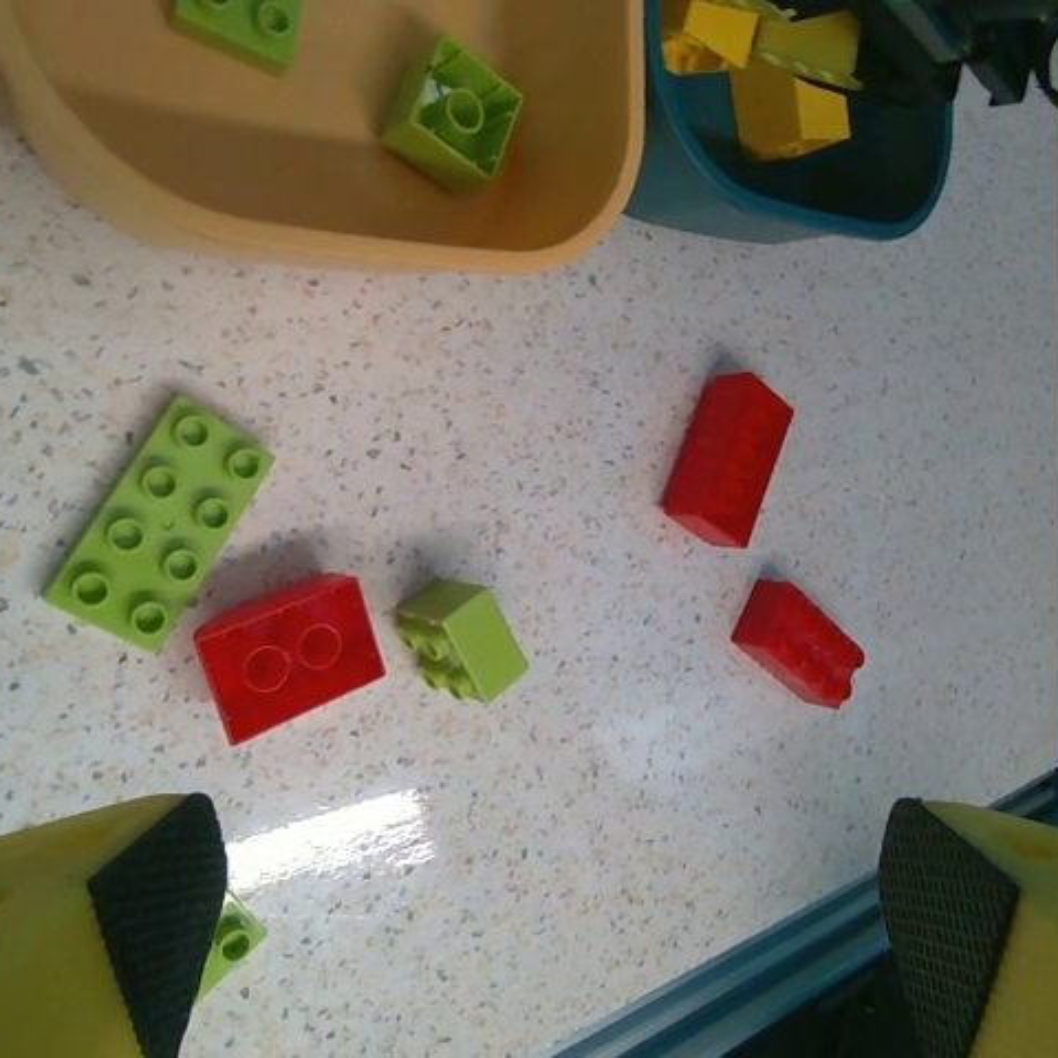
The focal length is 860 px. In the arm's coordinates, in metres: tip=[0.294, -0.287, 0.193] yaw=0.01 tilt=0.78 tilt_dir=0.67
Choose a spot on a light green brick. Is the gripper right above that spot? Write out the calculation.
Light green brick: at (150, 545)
Spot straight below the gripper: (164, 641)
Gap right in the picture ≈ -0.003 m
Gap up in the picture ≈ 0.025 m
Picture right, in the arm's axes = (cos(yaw), sin(yaw)) = (cos(0.01), sin(0.01)) = (1.000, 0.010)
Picture up, in the arm's axes = (-sin(yaw), cos(yaw)) = (-0.010, 1.000)
Move = gap right · picture right + gap up · picture up = -0.003 · (1.000, 0.010) + 0.025 · (-0.010, 1.000) = (-0.003, 0.025) m
Target = tip + move = (0.294, -0.287) + (-0.003, 0.025) = (0.291, -0.262) m
Length of the move = √((-0.003)² + 0.025²) = 0.025 m
Lined up (within 0.02 m)? 0.025 ≥ 0.02, so no
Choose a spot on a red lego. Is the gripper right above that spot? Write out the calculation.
Red lego: at (287, 651)
Spot straight below the gripper: (164, 641)
Gap right in the picture ≈ 0.030 m
Gap up in the picture ≈ -0.004 m
Picture right, in the arm's axes = (cos(yaw), sin(yaw)) = (cos(0.01), sin(0.01)) = (1.000, 0.010)
Picture up, in the arm's axes = (-sin(yaw), cos(yaw)) = (-0.010, 1.000)
Move = gap right · picture right + gap up · picture up = 0.030 · (1.000, 0.010) + (-0.004) · (-0.010, 1.000) = (0.030, -0.004) m
Target = tip + move = (0.294, -0.287) + (0.030, -0.004) = (0.324, -0.291) m
Length of the move = √(0.030² + (-0.004)²) = 0.030 m
Lined up (within 0.02 m)? 0.030 ≥ 0.02, so no
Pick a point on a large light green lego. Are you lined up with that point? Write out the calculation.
Large light green lego: at (455, 627)
Spot straight below the gripper: (164, 641)
Gap right in the picture ≈ 0.077 m
Gap up in the picture ≈ 0.000 m
Picture right, in the arm's axes = (cos(yaw), sin(yaw)) = (cos(0.01), sin(0.01)) = (1.000, 0.010)
Picture up, in the arm's axes = (-sin(yaw), cos(yaw)) = (-0.010, 1.000)
Move = gap right · picture right + gap up · picture up = 0.077 · (1.000, 0.010) + 0.000 · (-0.010, 1.000) = (0.077, 0.001) m
Target = tip + move = (0.294, -0.287) + (0.077, 0.001) = (0.371, -0.286) m
Length of the move = √(0.077² + 0.001²) = 0.077 m
Lined up (within 0.02 m)? 0.077 ≥ 0.02, so no
